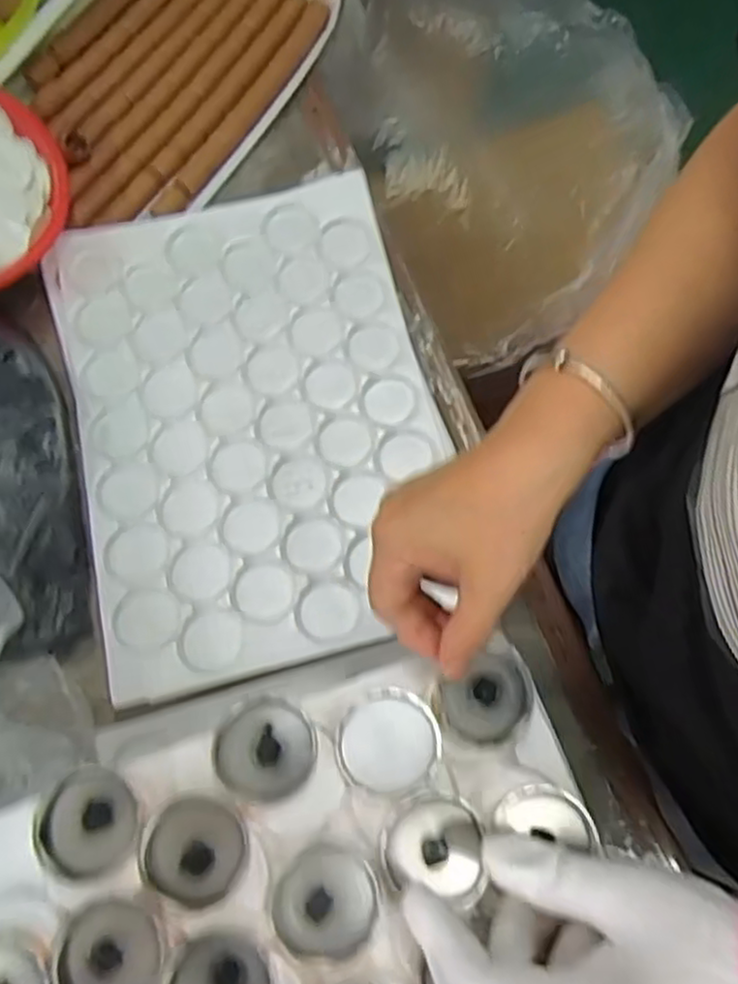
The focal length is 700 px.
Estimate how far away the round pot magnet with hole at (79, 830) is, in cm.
32.2
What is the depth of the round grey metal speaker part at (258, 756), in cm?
33.6
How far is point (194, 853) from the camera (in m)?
0.32
